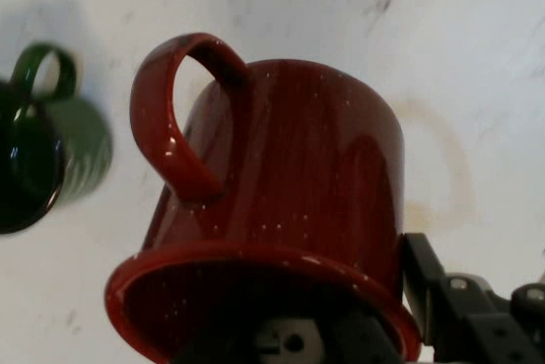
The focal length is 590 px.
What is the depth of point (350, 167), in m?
0.156
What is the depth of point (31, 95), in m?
0.334
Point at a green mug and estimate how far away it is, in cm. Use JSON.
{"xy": [28, 155], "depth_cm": 40.7}
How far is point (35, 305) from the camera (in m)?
0.434
